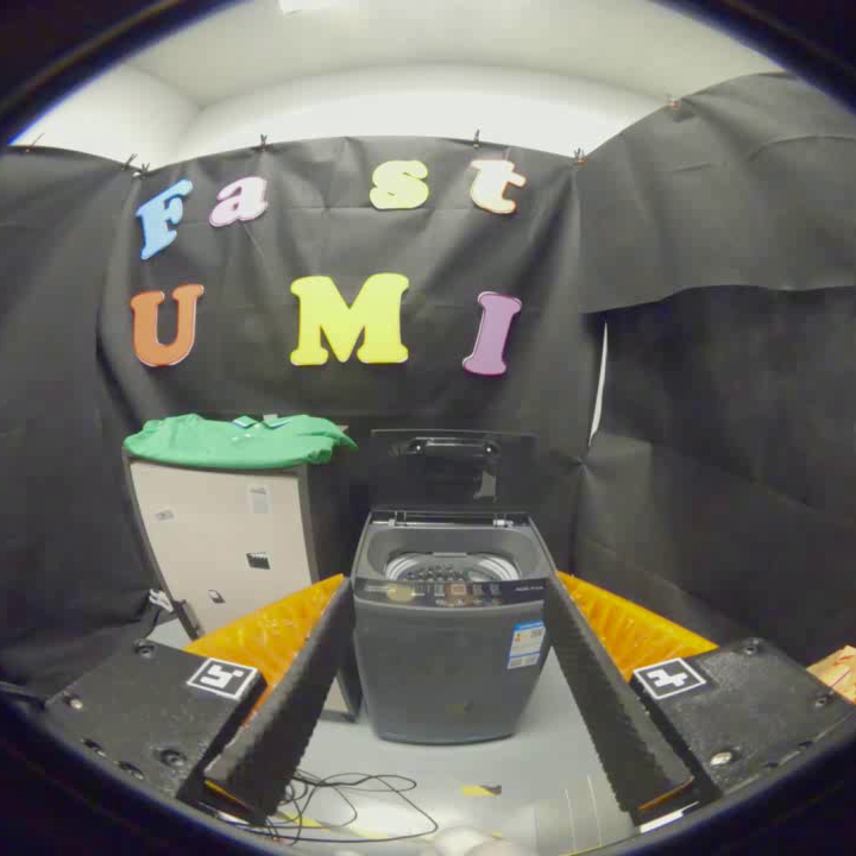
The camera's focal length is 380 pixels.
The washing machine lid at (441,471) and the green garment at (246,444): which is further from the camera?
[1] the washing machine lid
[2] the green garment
[1]
